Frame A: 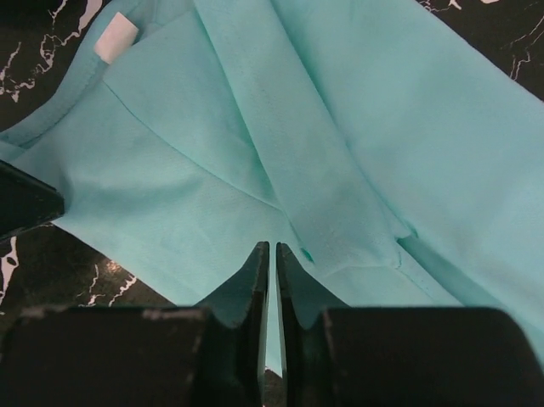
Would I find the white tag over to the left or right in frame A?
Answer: left
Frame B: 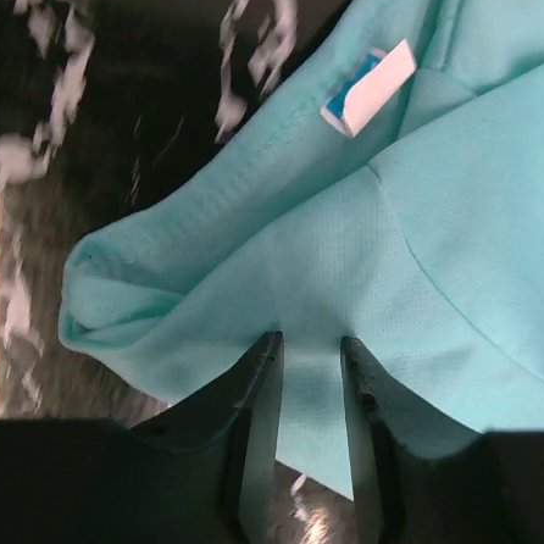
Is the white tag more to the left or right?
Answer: right
